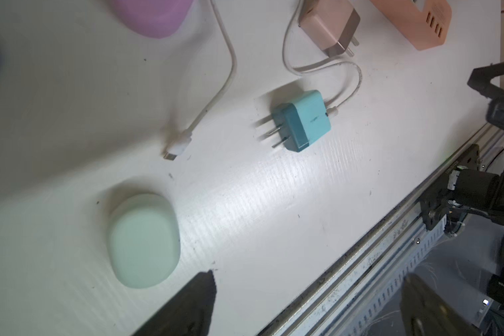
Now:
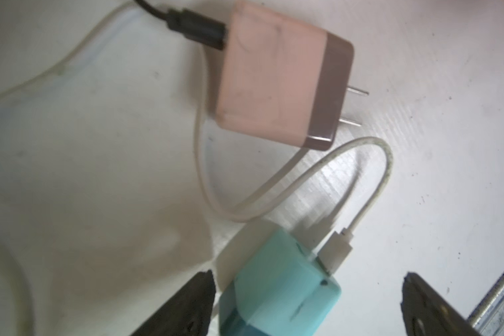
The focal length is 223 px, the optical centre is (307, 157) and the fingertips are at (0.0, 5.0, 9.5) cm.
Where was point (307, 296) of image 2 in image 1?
[319, 115]
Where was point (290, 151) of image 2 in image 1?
[321, 57]
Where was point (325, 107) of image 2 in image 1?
[346, 34]
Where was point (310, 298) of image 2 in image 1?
[320, 117]
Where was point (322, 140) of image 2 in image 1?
[341, 47]
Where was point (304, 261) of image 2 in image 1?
[321, 100]
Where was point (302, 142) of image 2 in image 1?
[335, 43]
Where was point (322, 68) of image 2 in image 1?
[349, 19]
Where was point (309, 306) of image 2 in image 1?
[318, 121]
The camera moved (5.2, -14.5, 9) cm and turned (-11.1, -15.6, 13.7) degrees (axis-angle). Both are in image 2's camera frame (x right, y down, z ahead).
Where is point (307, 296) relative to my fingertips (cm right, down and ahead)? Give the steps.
Match in image 1: (319, 115)
Lens distortion: small
Without the rotation = (319, 115) rotated by (11.1, 15.6, -13.7) degrees = (367, 55)
Shift in y = 55 − 296 = -241 px
Pixels from centre = 55 − 157 = -102 px
Depth = (focal length × move down − pixels from centre × move ahead) / shift = (223 × (-14.5) − (-102) × 9) / (-241) = (-3233.5 − (-918)) / (-241) = -2315.5 / (-241) = 9.6 cm
Right of the camera ≈ 0.0 cm
Down from the camera ≈ 5.6 cm
From the fingertips = (right, down, depth) − fingertips = (0.0, 5.6, 9.6) − (0.0, 5.0, 9.5) = (0.0, 0.6, 0.1) cm
Would closing now pinch that exact spot? yes
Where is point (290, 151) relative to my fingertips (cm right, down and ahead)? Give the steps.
Match in image 1: (321, 57)
Lens distortion: small, but non-square pixels can throw off triangulation
Estimated depth ≈ 11.0 cm
Right of the camera = (x − centre x) × depth / focal length = (290 − 307) × 11.0 / 223 = -0.8 cm
Down from the camera = (y − centre y) × depth / focal length = (151 − 157) × 11.0 / 223 = -0.3 cm
From the fingertips = (right, down, depth) − fingertips = (-0.8, -0.3, 11.0) − (0.0, 5.0, 9.5) = (-0.8, -5.3, 1.5) cm
Would closing now pinch that exact spot? no
